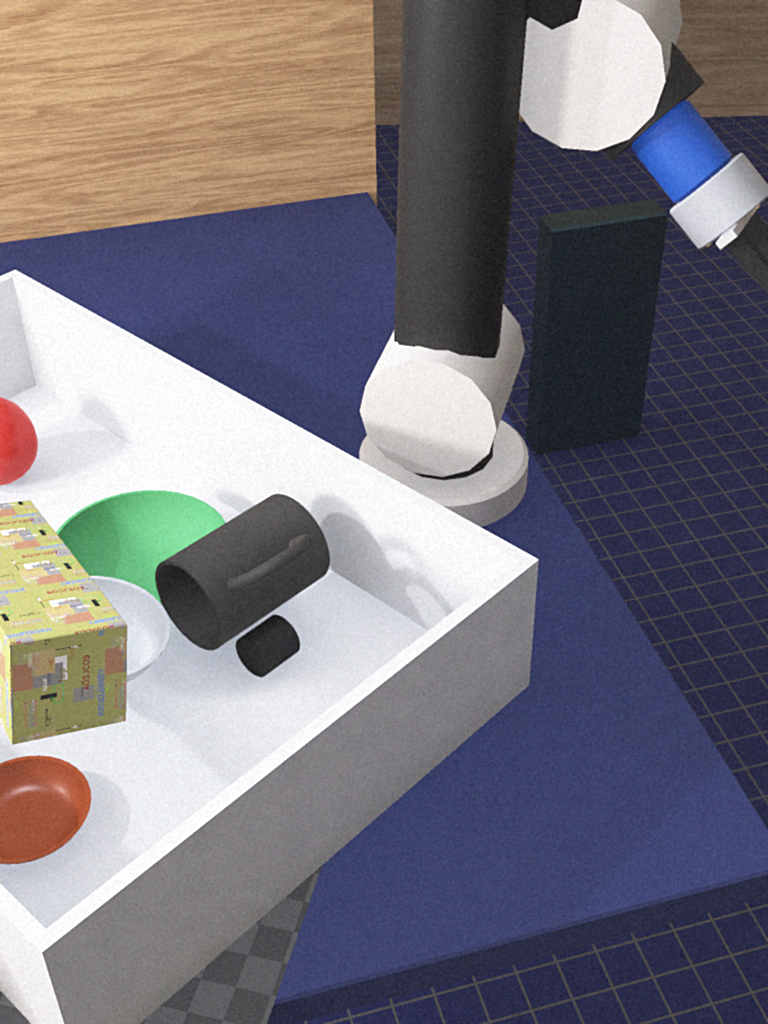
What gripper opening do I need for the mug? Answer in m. 0.071 meters
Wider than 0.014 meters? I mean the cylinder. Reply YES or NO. YES
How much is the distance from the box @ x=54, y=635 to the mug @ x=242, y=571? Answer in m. 0.197 meters
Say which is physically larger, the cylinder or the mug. The mug
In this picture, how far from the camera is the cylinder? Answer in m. 0.948 meters
